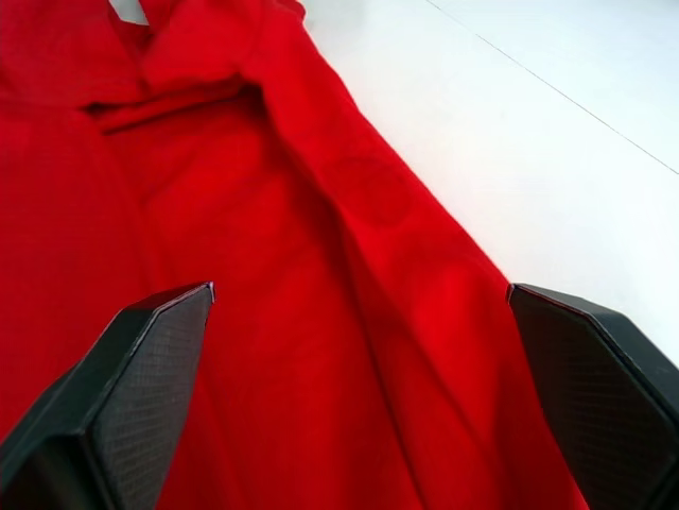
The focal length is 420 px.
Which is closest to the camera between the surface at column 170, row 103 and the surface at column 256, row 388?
the surface at column 256, row 388
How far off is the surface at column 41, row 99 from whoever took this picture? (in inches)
8.4 in
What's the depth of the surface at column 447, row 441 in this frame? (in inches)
4.9 in
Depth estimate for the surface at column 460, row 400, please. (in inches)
5.0 in
